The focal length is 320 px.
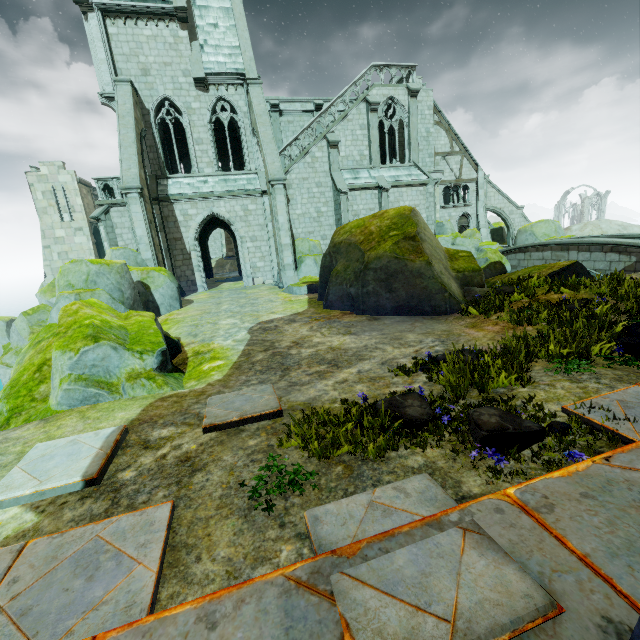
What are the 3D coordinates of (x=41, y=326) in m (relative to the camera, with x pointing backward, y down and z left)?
(-22.64, 0.46, 19.70)

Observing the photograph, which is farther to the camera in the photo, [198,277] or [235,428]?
[198,277]

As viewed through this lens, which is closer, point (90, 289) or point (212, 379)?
point (212, 379)

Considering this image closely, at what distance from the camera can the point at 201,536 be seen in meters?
2.56

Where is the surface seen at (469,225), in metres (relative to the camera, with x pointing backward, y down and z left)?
(-30.58, -9.03, -14.29)

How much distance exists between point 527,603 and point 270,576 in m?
1.42

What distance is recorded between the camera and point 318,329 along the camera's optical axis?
8.99 m

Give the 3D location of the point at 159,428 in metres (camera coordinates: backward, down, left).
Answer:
(-4.28, 1.45, 2.15)

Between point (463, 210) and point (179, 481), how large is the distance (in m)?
32.8

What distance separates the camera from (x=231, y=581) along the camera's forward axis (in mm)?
2191

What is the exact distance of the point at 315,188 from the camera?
22781mm

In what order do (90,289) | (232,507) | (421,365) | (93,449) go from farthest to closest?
(90,289), (421,365), (93,449), (232,507)

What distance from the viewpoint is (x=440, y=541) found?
2080mm

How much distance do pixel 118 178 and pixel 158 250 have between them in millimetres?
6433

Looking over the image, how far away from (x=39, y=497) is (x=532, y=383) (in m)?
5.48

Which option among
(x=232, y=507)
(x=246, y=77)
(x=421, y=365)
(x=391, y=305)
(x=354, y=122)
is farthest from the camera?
(x=354, y=122)

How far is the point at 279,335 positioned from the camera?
881cm

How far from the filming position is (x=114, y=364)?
614cm

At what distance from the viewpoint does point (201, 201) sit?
19.7 meters

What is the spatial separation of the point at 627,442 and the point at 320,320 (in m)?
7.69

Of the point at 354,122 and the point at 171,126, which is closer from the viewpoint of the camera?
the point at 171,126

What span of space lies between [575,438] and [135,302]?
13.5 metres

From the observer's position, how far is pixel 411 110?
23.1m
